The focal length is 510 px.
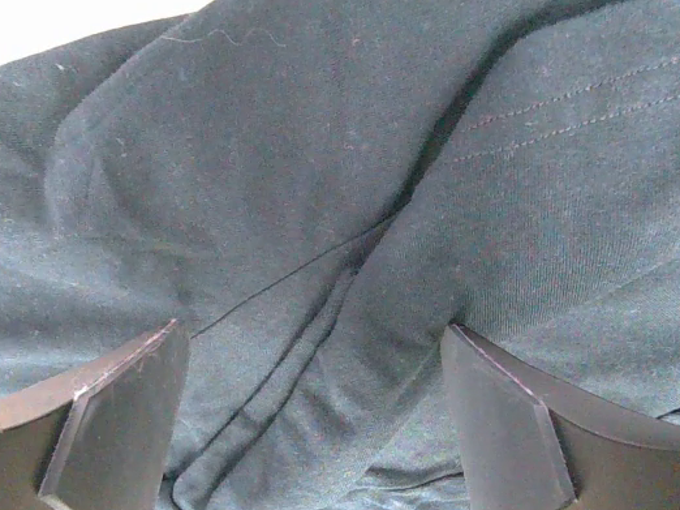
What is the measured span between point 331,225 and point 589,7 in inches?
3.14

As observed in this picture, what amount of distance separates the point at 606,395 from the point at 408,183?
0.093 meters

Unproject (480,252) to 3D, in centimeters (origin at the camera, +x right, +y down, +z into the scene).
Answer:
(3.6, -0.1, 13.5)

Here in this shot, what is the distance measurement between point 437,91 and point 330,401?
97 mm

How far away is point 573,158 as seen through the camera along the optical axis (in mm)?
127

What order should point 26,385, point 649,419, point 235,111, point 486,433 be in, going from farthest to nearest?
point 26,385 → point 235,111 → point 486,433 → point 649,419

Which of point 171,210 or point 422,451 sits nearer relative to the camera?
point 171,210

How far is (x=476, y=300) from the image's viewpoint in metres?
0.139

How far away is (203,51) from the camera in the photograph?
0.406 feet

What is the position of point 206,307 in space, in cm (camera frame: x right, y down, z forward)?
(-4.2, 1.7, 16.0)

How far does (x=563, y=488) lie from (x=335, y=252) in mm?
88

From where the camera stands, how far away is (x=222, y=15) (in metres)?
0.121

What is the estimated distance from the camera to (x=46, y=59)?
0.414 feet

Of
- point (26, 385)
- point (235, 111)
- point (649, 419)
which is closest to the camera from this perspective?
point (649, 419)

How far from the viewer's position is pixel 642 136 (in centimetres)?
12.8

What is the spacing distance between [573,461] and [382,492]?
0.133 m

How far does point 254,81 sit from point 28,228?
0.075 meters

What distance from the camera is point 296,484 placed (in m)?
0.176

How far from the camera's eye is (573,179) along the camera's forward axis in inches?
5.05

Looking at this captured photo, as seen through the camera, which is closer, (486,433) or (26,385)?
(486,433)

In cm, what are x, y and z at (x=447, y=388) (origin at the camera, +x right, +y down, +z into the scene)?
(3.1, 3.9, 14.7)

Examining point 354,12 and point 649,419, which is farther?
point 354,12

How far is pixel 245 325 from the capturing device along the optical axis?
162 mm
